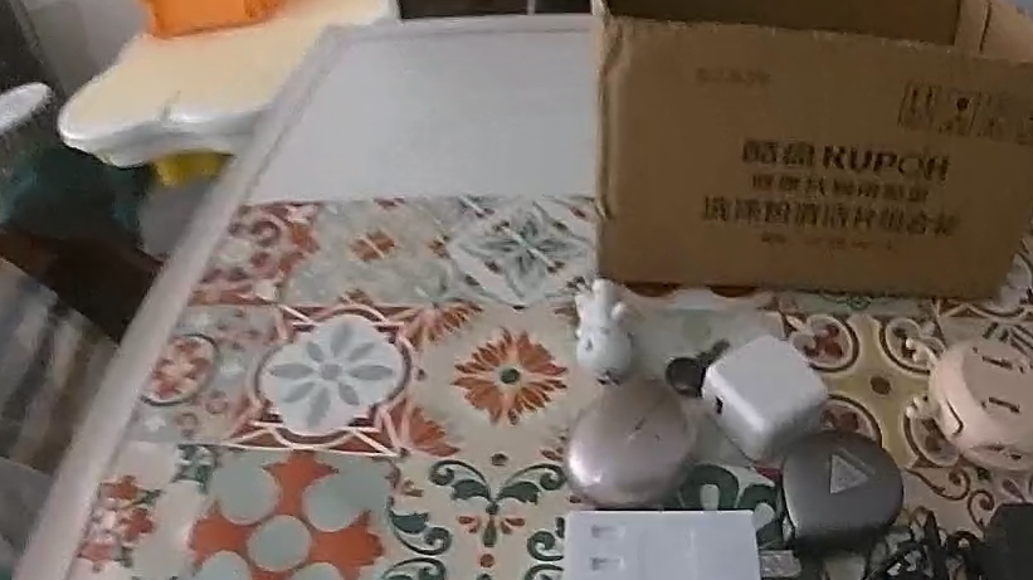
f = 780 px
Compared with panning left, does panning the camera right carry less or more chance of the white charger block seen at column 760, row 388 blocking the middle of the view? more
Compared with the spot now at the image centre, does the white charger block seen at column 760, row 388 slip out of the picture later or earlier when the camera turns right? later
